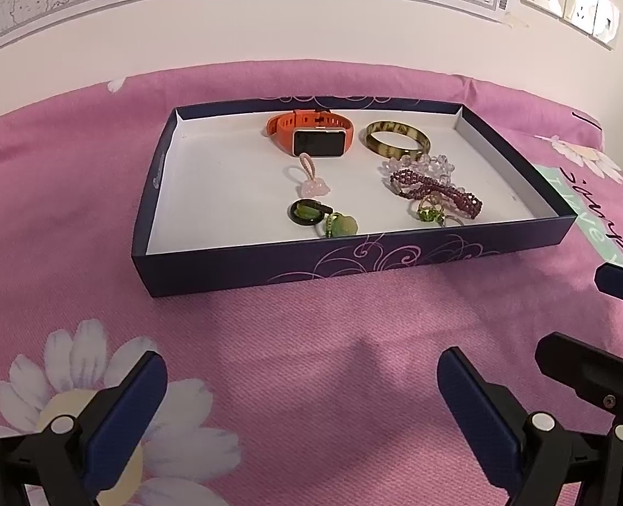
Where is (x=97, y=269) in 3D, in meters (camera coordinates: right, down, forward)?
(-0.130, 0.010, 0.176)

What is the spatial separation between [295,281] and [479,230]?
0.110m

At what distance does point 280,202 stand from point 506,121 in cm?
38.7

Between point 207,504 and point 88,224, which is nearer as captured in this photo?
point 207,504

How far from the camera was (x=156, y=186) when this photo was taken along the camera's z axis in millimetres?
195

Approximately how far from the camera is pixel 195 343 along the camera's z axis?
15.1 centimetres

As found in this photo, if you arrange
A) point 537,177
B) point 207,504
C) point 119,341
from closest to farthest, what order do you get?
1. point 207,504
2. point 119,341
3. point 537,177

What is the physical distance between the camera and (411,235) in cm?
16.9

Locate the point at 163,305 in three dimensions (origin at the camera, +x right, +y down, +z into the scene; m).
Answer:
(-0.077, 0.028, 0.164)

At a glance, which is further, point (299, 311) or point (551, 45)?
point (551, 45)

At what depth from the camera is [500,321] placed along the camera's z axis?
0.555 feet

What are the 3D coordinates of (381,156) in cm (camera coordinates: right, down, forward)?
(6.0, -8.2, 27.5)

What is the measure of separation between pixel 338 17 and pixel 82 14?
296 millimetres

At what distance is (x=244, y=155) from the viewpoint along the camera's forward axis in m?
0.260

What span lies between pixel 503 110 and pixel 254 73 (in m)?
0.343

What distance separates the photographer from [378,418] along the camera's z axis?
0.132 metres

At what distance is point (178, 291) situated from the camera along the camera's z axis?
166mm

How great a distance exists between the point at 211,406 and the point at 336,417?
54 millimetres

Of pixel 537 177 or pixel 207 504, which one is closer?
pixel 207 504

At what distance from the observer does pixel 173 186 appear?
0.750ft

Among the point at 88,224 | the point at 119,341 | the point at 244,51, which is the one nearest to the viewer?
the point at 119,341

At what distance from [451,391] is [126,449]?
0.320 feet

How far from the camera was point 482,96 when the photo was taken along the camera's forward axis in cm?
38.0
